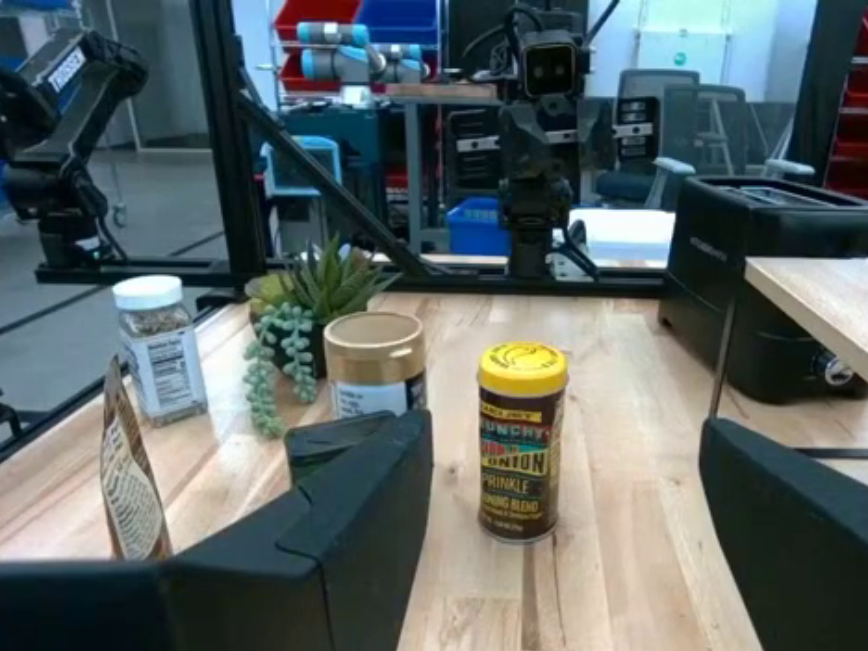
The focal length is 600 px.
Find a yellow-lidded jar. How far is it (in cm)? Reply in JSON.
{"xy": [522, 368], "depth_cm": 31.5}
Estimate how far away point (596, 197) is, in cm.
328.3
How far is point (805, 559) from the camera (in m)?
0.076
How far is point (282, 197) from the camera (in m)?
2.506
